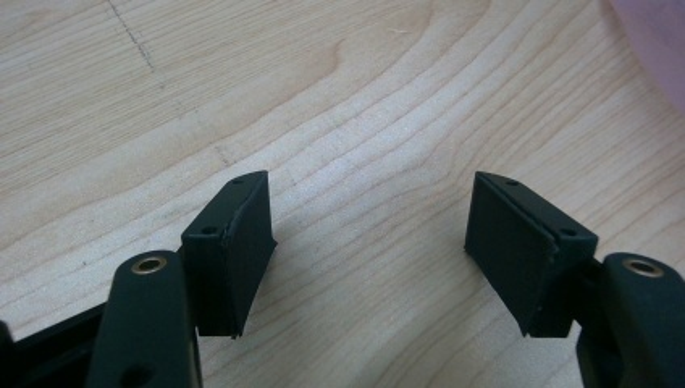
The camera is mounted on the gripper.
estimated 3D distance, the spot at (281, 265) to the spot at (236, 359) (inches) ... 1
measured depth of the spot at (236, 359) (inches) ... 4
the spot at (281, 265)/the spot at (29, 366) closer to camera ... spot at (29, 366)
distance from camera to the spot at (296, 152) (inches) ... 5
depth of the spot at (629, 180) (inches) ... 5
